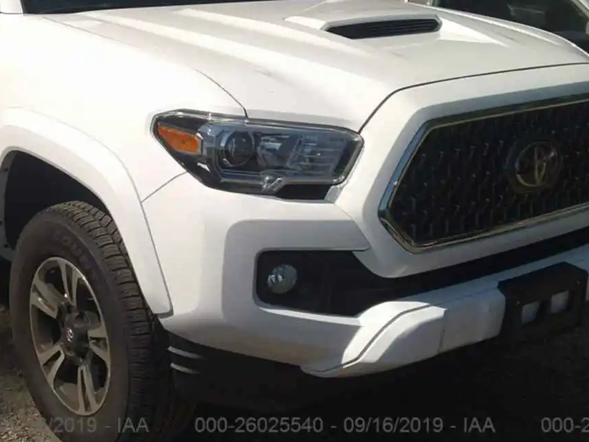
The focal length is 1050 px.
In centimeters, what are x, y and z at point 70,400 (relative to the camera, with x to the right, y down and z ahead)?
(-74, 60, 347)

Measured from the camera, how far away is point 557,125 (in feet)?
11.0

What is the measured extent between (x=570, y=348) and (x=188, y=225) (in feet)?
7.79

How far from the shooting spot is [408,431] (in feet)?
12.7

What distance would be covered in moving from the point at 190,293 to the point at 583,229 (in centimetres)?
142

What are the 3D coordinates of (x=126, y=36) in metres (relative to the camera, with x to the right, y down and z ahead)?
(-0.54, -0.59, 3.31)

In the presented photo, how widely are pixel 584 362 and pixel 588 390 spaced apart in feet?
0.81

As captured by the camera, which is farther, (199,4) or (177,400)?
(199,4)

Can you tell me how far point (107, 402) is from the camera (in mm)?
3213

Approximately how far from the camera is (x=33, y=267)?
340cm

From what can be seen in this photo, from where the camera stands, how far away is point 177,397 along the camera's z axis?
3127 mm

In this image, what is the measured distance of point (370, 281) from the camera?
2.90m

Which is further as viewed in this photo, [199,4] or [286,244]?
[199,4]

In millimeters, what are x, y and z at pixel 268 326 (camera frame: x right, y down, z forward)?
(-70, 278, 2812)

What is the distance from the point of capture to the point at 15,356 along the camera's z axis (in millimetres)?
4220

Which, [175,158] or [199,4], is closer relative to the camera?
[175,158]

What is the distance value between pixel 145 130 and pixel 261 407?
33.1 inches

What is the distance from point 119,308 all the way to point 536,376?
200cm

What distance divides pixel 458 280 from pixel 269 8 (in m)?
1.39

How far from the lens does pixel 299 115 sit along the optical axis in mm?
2848

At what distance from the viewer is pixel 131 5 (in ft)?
12.5
